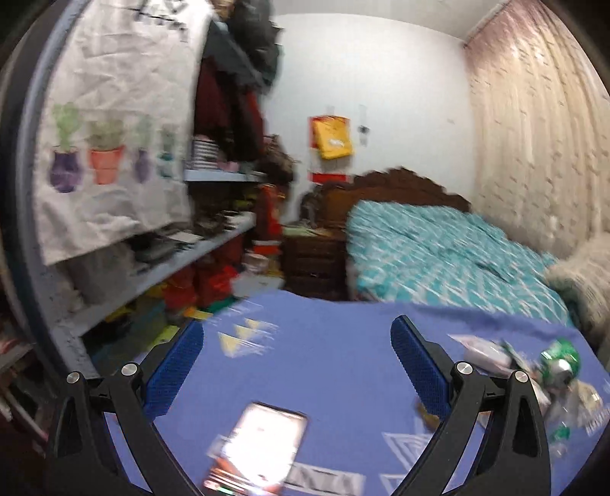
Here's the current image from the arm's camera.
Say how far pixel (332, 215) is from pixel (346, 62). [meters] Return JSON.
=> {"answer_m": 1.681}
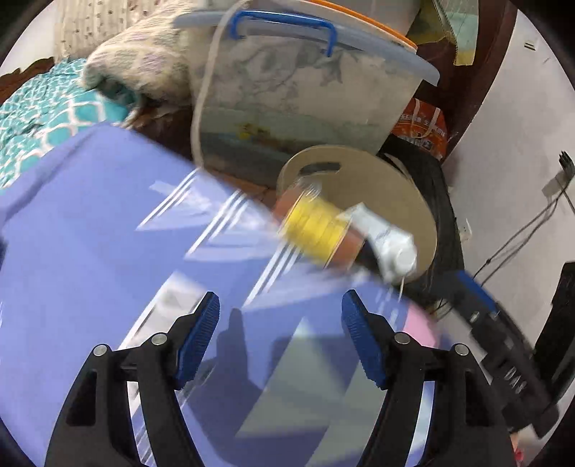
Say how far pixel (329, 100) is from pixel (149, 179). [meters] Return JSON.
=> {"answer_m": 0.282}
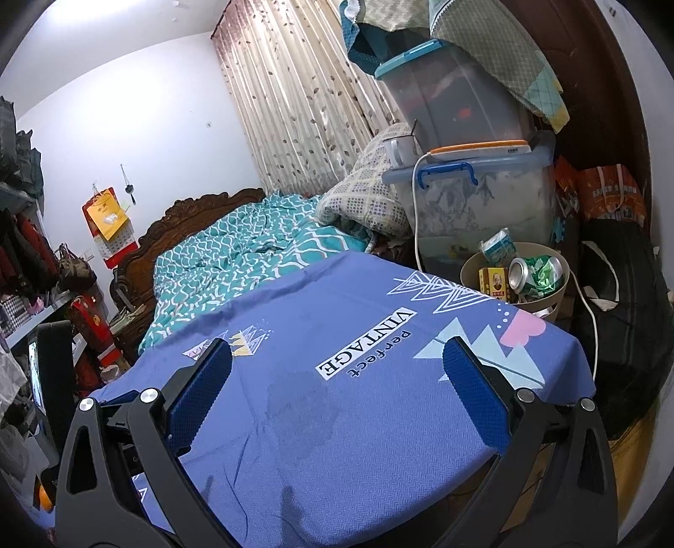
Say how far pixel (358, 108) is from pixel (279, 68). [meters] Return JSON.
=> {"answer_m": 0.839}
